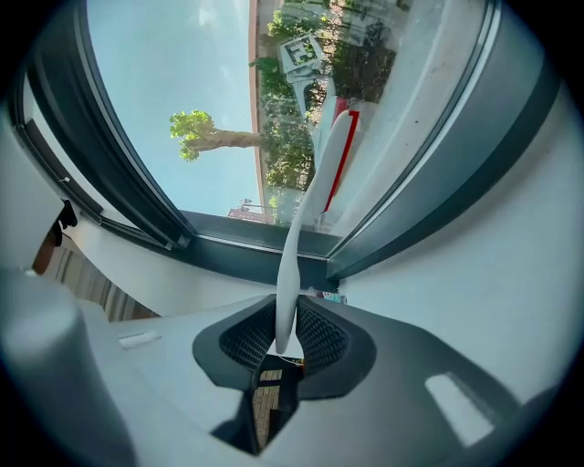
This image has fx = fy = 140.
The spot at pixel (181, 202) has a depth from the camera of 38.9cm.
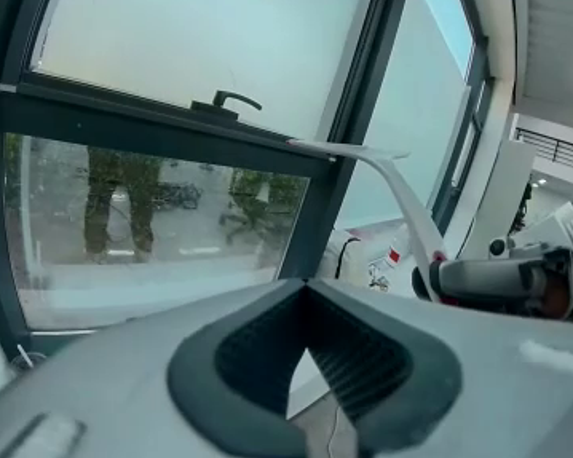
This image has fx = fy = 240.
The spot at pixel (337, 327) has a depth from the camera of 9.6cm.
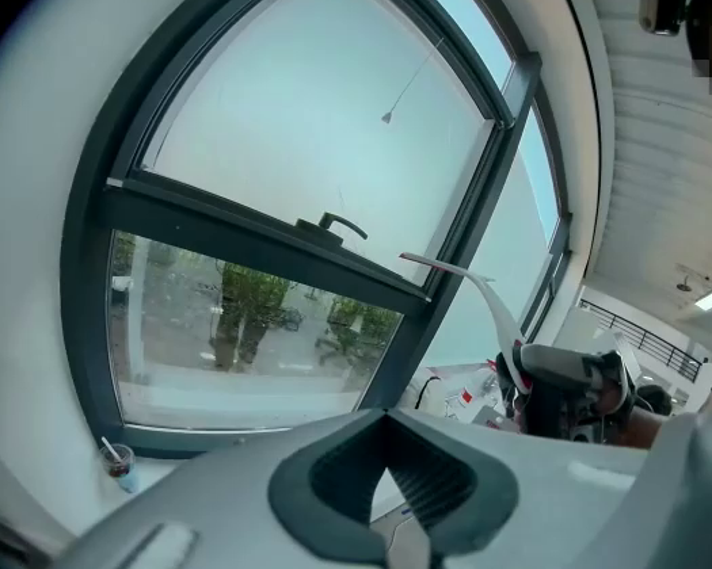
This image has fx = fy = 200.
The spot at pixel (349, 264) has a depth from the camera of 49.8cm.
